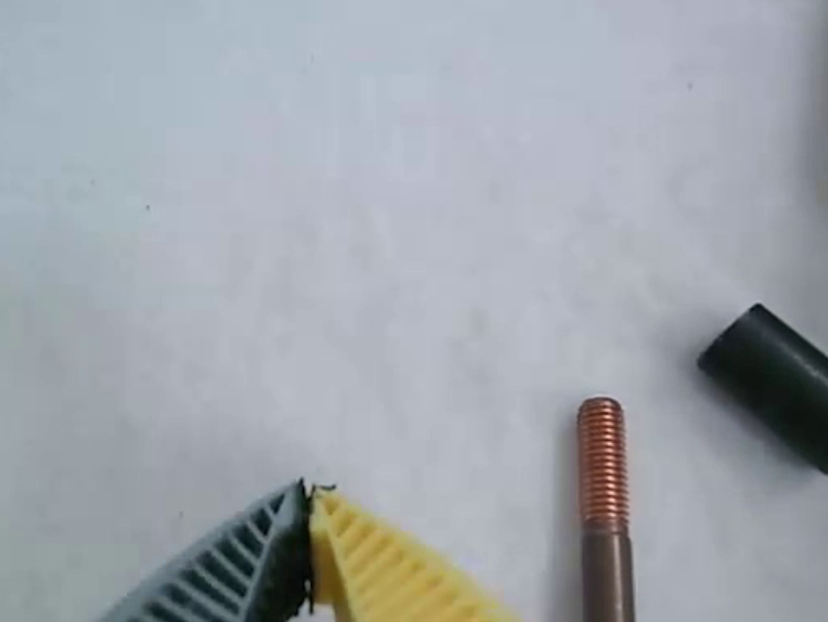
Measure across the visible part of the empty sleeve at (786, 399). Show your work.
Physical span ≈ 2.1 cm
Edges: (763, 426), (825, 355)
Span in pixels = √((825 − 763)² + (426 − 355)²) = 94 px
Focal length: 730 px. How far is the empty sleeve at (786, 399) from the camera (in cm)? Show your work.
Distance = focal length × physical span ÷ span in pixels = 730 × 2.1 ÷ 94 = 16.3 cm
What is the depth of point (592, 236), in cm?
19.9
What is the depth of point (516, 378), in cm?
18.9
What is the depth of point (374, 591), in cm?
10.3
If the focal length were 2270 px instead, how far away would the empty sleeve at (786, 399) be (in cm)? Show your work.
Distance = focal length × physical span ÷ span in pixels = 2270 × 2.1 ÷ 94 = 50.7 cm
